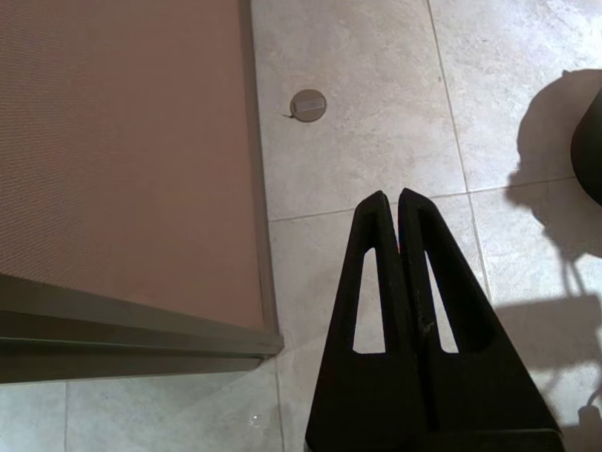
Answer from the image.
What is the distance between the camera and the floor tiles at column 351, row 65? [millimeters]
801 mm
Could you tell me how far apart the floor tiles at column 351, row 65 and the spot at column 509, row 4 really are? [millimeters]
293 mm
the spot at column 116, row 50 further than 520 mm from cam
no
Along the optical axis, what's the offset from the spot at column 211, row 78 to the spot at column 377, row 44? [millimeters]
255 mm
